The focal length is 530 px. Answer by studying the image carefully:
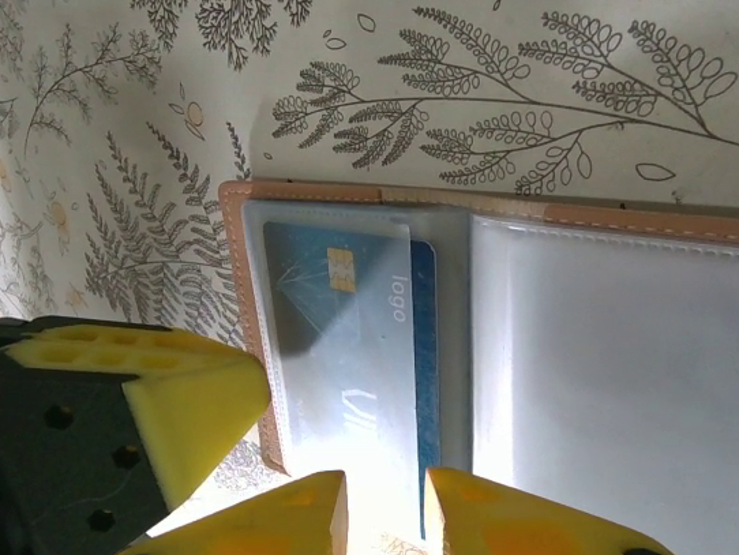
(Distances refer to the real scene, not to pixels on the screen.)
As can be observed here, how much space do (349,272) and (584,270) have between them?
0.181 feet

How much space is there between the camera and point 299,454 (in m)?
0.171

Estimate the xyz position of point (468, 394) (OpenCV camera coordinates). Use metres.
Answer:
(0.022, 0.026, 0.119)

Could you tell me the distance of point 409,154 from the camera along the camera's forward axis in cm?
12.6

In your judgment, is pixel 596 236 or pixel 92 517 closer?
pixel 596 236

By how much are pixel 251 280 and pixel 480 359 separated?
7.7 cm

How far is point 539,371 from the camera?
10.8cm

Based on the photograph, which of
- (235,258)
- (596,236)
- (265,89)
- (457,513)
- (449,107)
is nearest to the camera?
(457,513)

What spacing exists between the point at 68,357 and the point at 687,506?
0.143 meters

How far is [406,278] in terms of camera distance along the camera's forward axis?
0.119 m

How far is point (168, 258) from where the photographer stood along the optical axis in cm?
20.5

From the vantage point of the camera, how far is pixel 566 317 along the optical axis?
101 millimetres

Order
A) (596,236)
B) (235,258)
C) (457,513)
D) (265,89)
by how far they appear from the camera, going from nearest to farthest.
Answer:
1. (457,513)
2. (596,236)
3. (265,89)
4. (235,258)

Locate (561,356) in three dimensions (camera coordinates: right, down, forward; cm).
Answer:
(3.8, 1.6, 10.4)

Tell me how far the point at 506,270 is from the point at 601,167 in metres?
0.026

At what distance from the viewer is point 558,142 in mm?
104

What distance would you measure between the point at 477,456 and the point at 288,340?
0.203ft

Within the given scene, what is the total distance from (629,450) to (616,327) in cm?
2.5

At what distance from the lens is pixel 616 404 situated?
0.099 metres

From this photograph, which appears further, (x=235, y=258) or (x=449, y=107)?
(x=235, y=258)

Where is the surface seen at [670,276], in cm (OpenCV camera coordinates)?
(5.0, 0.0, 8.8)

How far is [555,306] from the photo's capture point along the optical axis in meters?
0.101

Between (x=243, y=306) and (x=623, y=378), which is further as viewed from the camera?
(x=243, y=306)
